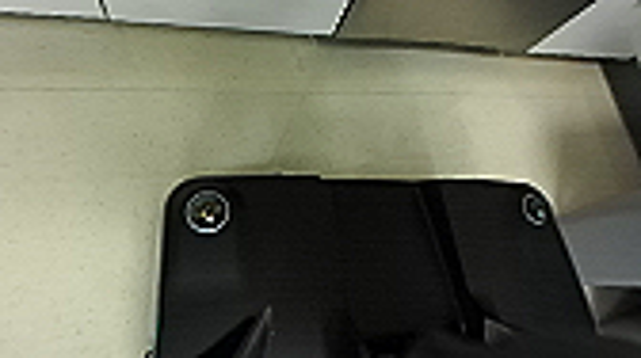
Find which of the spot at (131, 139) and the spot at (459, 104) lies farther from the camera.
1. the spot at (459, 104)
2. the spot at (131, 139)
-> 1
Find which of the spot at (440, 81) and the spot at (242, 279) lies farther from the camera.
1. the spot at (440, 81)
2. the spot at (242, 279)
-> 1
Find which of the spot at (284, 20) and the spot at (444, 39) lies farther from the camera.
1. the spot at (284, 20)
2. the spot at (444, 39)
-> 2
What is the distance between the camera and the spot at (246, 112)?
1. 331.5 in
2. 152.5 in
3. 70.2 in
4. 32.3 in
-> 4
